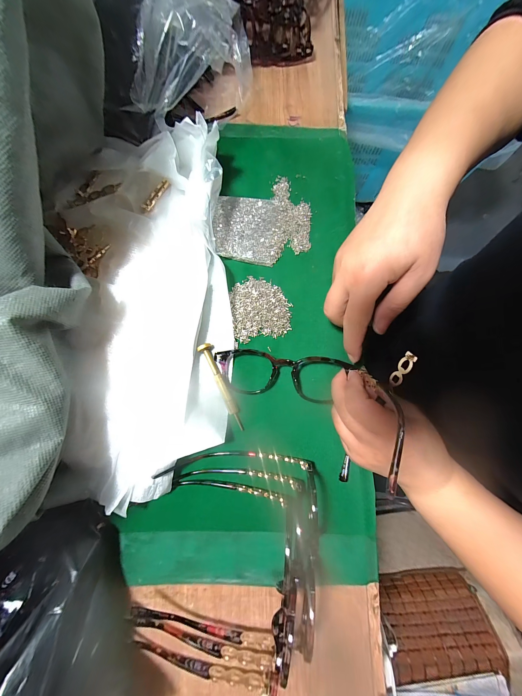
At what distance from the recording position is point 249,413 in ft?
0.806

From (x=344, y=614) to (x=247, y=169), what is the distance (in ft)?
1.601

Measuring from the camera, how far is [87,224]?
23.6 centimetres

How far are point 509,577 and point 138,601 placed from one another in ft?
1.034

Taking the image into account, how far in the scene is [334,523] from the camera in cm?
22.6

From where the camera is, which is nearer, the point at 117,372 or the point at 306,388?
the point at 117,372

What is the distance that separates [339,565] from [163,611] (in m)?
0.163

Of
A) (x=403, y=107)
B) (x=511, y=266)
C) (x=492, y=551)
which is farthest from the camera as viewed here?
(x=403, y=107)

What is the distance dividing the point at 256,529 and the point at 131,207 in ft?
1.148

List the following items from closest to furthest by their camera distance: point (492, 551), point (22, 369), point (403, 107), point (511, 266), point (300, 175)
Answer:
1. point (22, 369)
2. point (492, 551)
3. point (511, 266)
4. point (300, 175)
5. point (403, 107)

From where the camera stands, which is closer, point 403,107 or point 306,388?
point 306,388

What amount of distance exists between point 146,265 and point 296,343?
0.177m

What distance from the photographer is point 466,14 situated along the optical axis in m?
0.701

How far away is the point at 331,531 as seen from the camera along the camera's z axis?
0.733ft

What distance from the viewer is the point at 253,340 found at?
0.848 ft

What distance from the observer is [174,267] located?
254 millimetres

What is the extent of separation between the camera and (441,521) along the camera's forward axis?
207mm

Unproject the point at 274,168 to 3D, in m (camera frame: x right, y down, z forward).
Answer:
(0.018, -0.230, 0.305)

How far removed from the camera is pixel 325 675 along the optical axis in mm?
205

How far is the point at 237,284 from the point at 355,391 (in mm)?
169

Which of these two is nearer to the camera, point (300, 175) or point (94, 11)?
point (94, 11)

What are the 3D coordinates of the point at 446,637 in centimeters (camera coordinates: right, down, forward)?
(42.4, 66.2, 54.1)

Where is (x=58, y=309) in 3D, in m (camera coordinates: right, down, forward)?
(-0.143, -0.027, 0.167)
